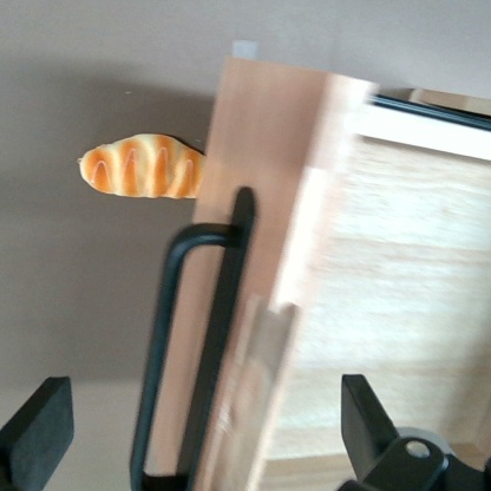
Where does the drawer located at (262,231) sit laterally compared with the fingertips? In cm, please. Round it. Reply in plain English.
Just about 2cm right.
How far away along the pointing direction is the handle located at (210,384) from the gripper fingertips? In cm, please. Round it. Reply in plain English.
5cm along the approach axis.
Sideways move to line up with the bread located at (144,167), please. In cm, please. Round it. Reply in plain English.
7cm left, approximately.
In the direction the fingers point, how far is the bread located at (144,167) ahead of the jaws? In cm, please. Round it. Reply in plain English.
Looks like 28cm.
What is the projected distance from the fingertips to the drawer located at (262,231) along the approach direction? In cm, please. Round it. Reply in plain English.
About 4cm, forward only.
